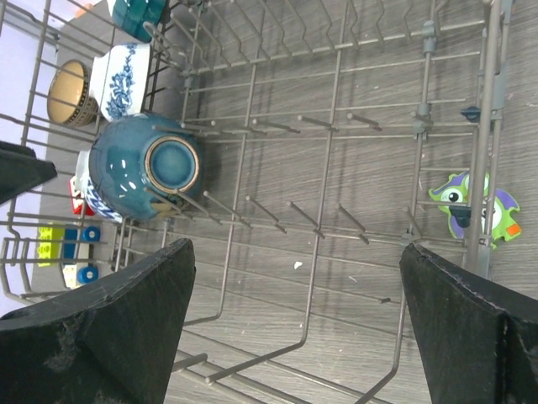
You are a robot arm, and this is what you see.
Query: How far should the hand move laterally to line up with the dark teal bowl at [146, 156], in centimetres?
Result: left by 15.2
Query: Approach-axis distance from fingertips to the dark teal bowl at [146, 156], please. Report lengths in centimetres. Just the number.
Result: 18.6
Query: What's the approach distance from the fingertips to the owl toy, in centimetres? Just the number.
Result: 12.3
Query: Left or right of the claw is the owl toy?
Result: right
